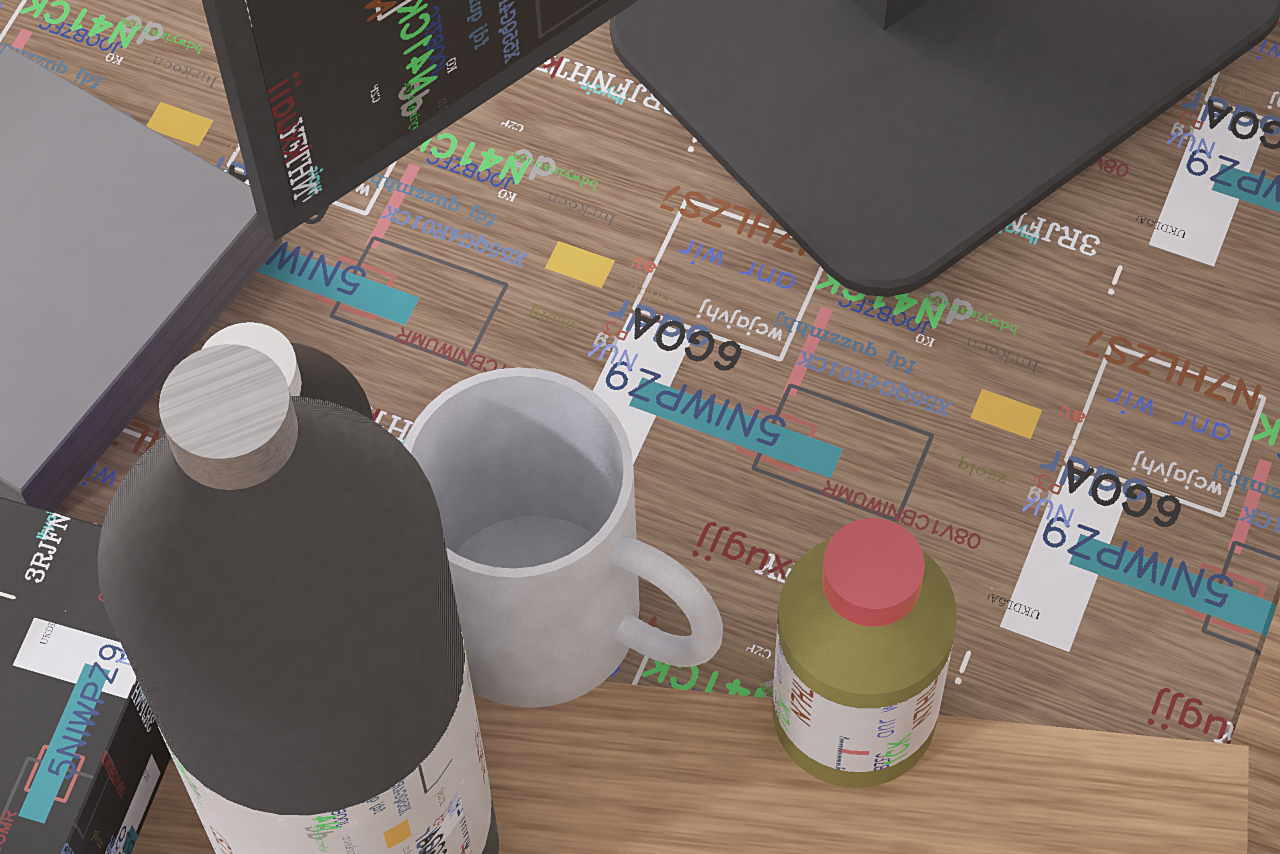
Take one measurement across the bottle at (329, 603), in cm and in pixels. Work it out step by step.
Actual size ≈ 8.5 cm
Edges: (121, 643), (451, 581)
Size in the image = √((451 − 121)² + (643 − 581)²) = 336 px
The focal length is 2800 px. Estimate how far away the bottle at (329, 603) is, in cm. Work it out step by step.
Distance from the camera = focal length × actual size ÷ size in the image = 2800 × 8.5 ÷ 336 = 70.8 cm
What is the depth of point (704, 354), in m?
1.005
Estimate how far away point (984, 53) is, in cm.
105.2
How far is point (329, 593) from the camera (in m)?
0.681
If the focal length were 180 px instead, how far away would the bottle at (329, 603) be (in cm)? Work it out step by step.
Distance from the camera = focal length × actual size ÷ size in the image = 180 × 8.5 ÷ 336 = 4.6 cm
